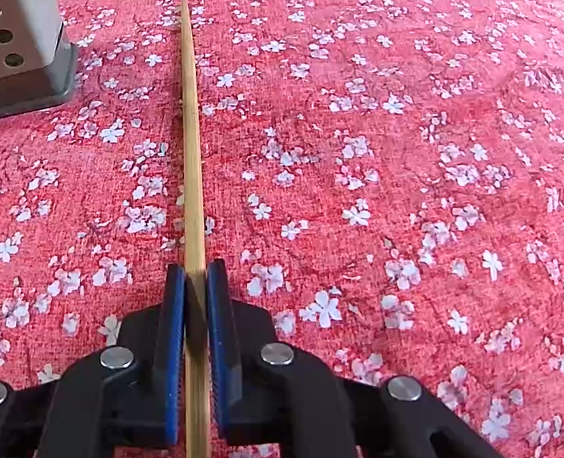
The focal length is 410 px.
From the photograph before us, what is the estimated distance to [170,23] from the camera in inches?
8.64

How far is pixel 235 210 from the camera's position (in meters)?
0.15

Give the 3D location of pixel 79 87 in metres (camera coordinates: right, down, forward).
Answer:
(-0.104, -0.073, 0.186)

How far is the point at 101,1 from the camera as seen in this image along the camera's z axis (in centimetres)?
23.8

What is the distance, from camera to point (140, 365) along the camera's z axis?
7.4 cm

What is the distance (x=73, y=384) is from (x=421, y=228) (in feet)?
0.41

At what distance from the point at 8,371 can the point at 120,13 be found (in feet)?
0.74

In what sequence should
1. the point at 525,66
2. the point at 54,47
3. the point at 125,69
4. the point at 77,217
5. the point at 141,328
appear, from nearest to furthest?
the point at 141,328
the point at 77,217
the point at 54,47
the point at 125,69
the point at 525,66

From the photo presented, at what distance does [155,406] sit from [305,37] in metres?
0.21

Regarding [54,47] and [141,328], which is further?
[54,47]

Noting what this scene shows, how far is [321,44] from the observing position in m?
0.21

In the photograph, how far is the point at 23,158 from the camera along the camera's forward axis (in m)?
0.15

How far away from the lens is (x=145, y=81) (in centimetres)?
18.8

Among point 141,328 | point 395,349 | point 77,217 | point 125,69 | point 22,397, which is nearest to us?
point 22,397

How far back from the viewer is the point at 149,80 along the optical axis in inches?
7.42

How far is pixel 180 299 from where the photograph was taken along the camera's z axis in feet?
0.32

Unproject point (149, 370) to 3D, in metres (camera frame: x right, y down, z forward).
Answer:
(-0.024, 0.028, 0.074)

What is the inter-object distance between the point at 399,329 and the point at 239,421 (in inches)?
2.91

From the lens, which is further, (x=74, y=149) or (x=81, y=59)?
(x=81, y=59)

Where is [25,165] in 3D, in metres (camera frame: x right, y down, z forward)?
(-0.111, -0.026, 0.153)

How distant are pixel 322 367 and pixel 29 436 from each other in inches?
2.21

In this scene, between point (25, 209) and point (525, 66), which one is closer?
point (25, 209)
